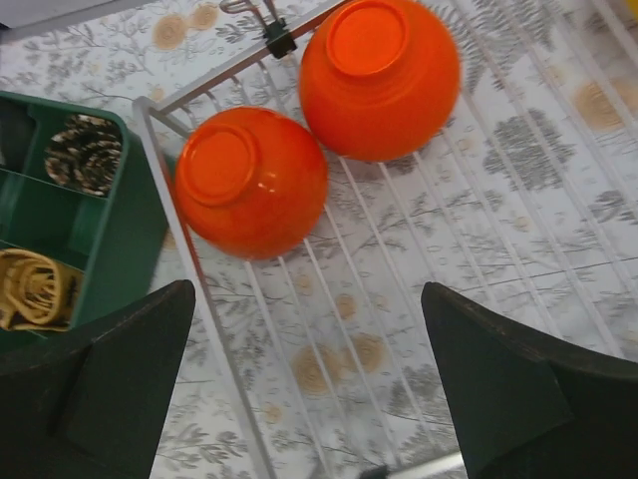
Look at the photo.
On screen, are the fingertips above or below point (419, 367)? Above.
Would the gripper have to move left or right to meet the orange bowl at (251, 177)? Left.
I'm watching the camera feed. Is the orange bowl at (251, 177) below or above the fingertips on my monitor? Above.
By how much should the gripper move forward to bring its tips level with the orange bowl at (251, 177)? 9.5 cm.
